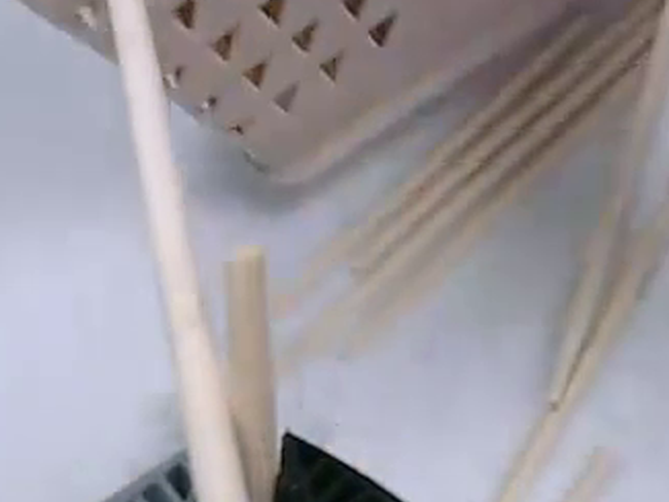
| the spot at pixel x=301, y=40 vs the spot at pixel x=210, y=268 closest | The spot at pixel x=301, y=40. |
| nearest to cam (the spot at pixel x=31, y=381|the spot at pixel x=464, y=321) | The spot at pixel x=464, y=321. |
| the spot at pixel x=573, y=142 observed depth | 0.28 meters. |
